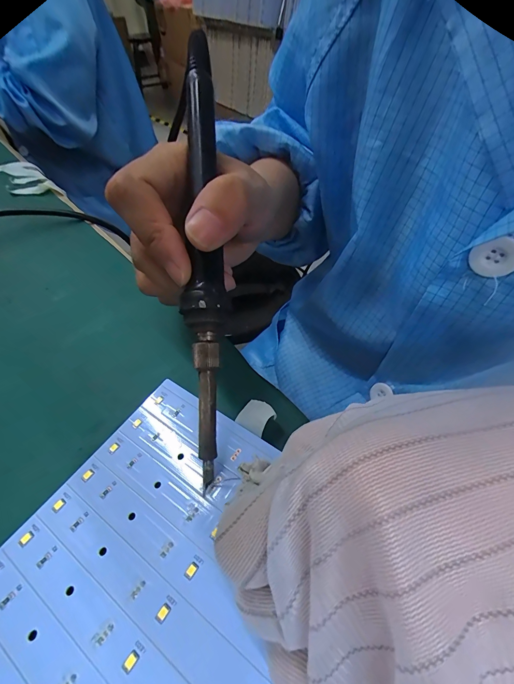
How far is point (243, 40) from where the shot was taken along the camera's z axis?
1.053 metres

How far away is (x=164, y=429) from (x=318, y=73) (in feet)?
0.776

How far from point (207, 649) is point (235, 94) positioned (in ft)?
4.526

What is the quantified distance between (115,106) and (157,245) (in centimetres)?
76.8

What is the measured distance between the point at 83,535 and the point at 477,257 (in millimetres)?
215

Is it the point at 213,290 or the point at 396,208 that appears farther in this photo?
the point at 396,208

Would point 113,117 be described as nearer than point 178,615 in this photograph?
No

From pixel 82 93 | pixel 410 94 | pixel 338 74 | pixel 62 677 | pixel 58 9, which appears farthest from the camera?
pixel 82 93

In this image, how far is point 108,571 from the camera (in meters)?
0.126

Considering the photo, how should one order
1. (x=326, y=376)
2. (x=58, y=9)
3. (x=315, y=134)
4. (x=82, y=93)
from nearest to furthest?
1. (x=315, y=134)
2. (x=326, y=376)
3. (x=58, y=9)
4. (x=82, y=93)

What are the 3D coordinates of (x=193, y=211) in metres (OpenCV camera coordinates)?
(-0.026, -0.053, 0.132)

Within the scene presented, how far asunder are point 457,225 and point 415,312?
52mm

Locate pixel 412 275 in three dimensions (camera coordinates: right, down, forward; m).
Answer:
(0.093, -0.040, 0.195)

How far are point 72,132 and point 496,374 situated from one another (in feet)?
2.595

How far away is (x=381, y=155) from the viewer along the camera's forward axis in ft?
0.614

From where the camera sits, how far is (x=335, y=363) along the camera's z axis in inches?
12.30

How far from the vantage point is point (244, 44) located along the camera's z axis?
1056 mm

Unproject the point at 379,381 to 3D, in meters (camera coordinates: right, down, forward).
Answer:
(0.101, 0.032, 0.266)

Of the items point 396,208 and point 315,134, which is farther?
point 315,134

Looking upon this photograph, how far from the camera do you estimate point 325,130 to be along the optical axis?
0.226 meters

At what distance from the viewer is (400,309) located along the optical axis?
0.211 m

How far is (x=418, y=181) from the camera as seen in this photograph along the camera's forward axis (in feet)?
0.617

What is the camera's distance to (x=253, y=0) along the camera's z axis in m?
0.913
